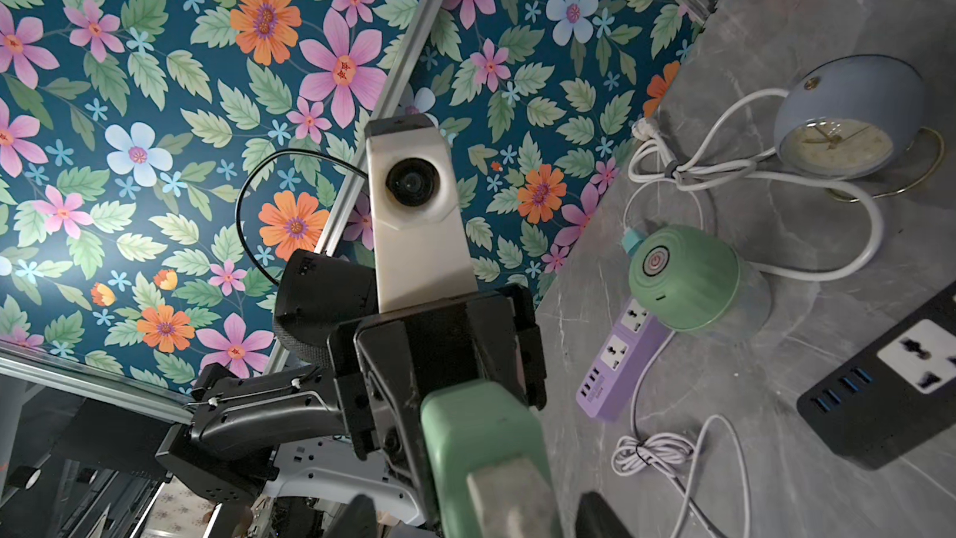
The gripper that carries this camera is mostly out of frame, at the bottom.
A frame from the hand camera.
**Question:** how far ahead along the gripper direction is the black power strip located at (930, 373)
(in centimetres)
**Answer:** The black power strip located at (930, 373) is 13.6 cm ahead.

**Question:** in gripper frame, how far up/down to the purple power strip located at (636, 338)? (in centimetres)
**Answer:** The up/down move of the end effector in its own frame that lines it up with the purple power strip located at (636, 338) is 16.7 cm down.

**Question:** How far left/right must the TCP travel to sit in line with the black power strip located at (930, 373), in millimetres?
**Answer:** It's 286 mm to the right.

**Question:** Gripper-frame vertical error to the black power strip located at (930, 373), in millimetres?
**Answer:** In gripper coordinates, the vertical correction needed to align with the black power strip located at (930, 373) is 65 mm down.

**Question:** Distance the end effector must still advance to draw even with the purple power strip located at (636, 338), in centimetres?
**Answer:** Approx. 32.9 cm.

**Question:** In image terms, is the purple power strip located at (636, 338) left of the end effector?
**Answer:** no

